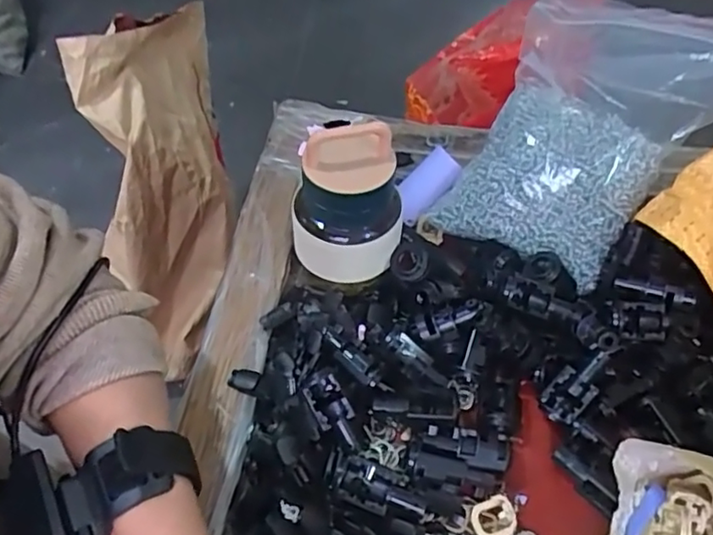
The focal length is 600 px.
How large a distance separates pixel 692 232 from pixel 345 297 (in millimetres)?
228

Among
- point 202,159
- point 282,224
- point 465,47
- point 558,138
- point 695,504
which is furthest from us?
point 202,159

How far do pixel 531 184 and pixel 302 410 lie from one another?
0.216 meters

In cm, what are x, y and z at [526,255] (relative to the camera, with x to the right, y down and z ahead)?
(12.3, -0.9, 43.7)

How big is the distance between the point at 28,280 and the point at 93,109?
551mm

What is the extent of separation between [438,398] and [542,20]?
254 mm

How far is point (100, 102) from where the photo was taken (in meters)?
0.772

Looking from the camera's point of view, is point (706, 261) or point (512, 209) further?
point (512, 209)

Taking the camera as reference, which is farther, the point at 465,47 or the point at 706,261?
the point at 465,47

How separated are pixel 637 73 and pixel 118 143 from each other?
2.096 feet

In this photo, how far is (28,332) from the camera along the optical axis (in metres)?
0.303

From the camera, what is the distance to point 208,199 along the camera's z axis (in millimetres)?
949

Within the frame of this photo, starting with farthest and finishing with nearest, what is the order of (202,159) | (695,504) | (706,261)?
(202,159) → (706,261) → (695,504)

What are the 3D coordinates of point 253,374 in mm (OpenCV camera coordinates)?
(-67, 69, 394)

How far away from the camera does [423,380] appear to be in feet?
1.295

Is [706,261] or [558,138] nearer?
[706,261]

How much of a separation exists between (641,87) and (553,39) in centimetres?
8.1

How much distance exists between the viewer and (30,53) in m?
1.913

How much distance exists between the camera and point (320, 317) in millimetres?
419

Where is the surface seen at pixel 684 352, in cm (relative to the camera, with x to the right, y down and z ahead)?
(20.9, 5.4, 38.5)

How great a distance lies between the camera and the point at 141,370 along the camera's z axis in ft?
1.043

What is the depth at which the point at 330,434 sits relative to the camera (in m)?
0.370

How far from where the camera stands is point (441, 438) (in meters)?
0.368
